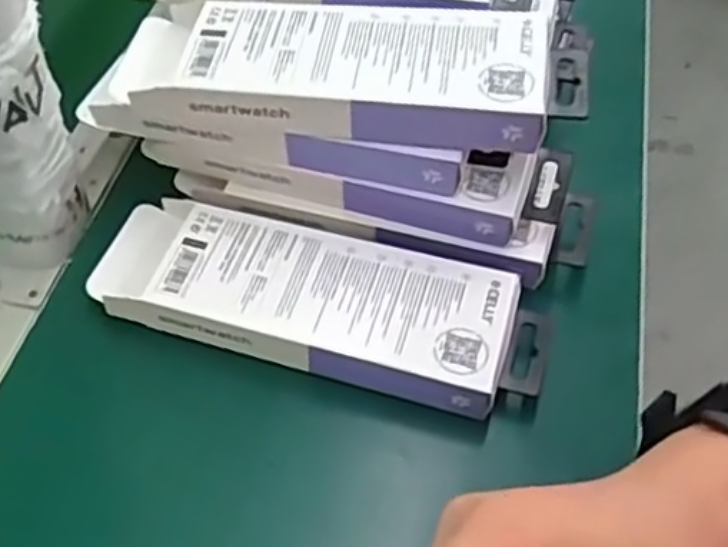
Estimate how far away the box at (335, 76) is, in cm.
41.4
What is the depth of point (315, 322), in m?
0.413
